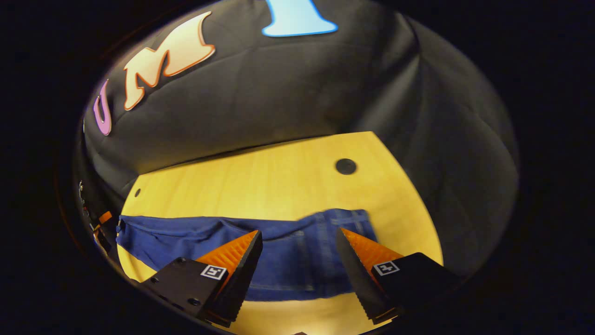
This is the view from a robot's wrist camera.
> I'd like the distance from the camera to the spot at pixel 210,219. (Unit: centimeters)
22 centimeters
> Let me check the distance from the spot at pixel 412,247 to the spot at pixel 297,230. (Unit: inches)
8 inches
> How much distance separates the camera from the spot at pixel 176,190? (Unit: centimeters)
27 centimeters
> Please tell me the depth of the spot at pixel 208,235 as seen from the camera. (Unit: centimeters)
20 centimeters
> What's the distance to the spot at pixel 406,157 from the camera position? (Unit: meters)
0.45 meters
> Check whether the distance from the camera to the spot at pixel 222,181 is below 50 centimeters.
yes
